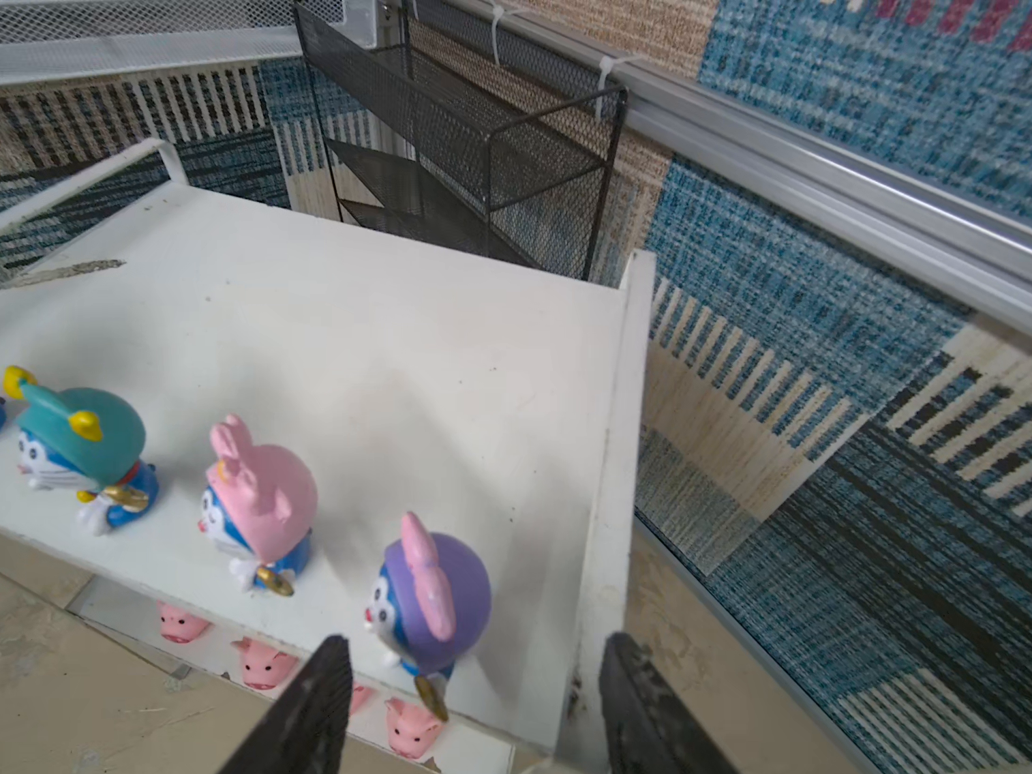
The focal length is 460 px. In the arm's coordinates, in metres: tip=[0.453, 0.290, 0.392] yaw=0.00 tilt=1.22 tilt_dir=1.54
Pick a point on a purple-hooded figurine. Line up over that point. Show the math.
Purple-hooded figurine: pixel (427, 612)
Going straight down, the gripper lands at: (461, 712)
Error right in the image: about -0.009 m
Error up in the image: about 0.008 m
Image right, in the arm's axes = (cos(yaw), sin(yaw)) = (cos(0.00), sin(0.00)) = (1.000, 0.000)
Image up, in the arm's axes = (-sin(yaw), cos(yaw)) = (0.000, 1.000)
Move = error right * image right + error up * image up = -0.009 * (1.000, 0.000) + 0.008 * (0.000, 1.000) = (-0.009, 0.008) m
Goal = tip + move = (0.453, 0.290) + (-0.009, 0.008) = (0.444, 0.298) m
Length of the move = sqrt((-0.009)^2 + 0.008^2) = 0.012 m
Lined up to begin with (within 0.02 m)? 0.012 < 0.02, so yes
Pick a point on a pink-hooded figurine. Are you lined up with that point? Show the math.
Pink-hooded figurine: pixel (260, 498)
Going straight down, the gripper lands at: (461, 712)
Error right in the image: about -0.050 m
Error up in the image: about 0.031 m
Image right, in the arm's axes = (cos(yaw), sin(yaw)) = (cos(0.00), sin(0.00)) = (1.000, 0.000)
Image up, in the arm's axes = (-sin(yaw), cos(yaw)) = (0.000, 1.000)
Move = error right * image right + error up * image up = -0.050 * (1.000, 0.000) + 0.031 * (0.000, 1.000) = (-0.050, 0.031) m
Goal = tip + move = (0.453, 0.290) + (-0.050, 0.031) = (0.403, 0.321) m
Length of the move = sqrt((-0.050)^2 + 0.031^2) = 0.059 m
Lined up (within 0.02 m)? 0.059 >= 0.02, so no
